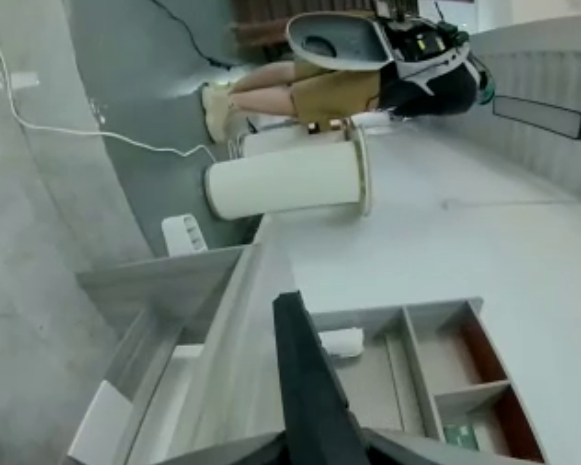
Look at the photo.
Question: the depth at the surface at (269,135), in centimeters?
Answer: ~216.8 centimeters.

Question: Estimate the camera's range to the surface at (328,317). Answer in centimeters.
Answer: ~86.5 centimeters.

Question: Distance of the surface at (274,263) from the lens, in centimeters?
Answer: ~71.9 centimeters.

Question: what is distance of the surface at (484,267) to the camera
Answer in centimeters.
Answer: ~114.4 centimeters.

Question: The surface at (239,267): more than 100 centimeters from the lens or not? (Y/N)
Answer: N.

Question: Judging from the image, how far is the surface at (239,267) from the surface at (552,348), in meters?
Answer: ~1.075 meters.

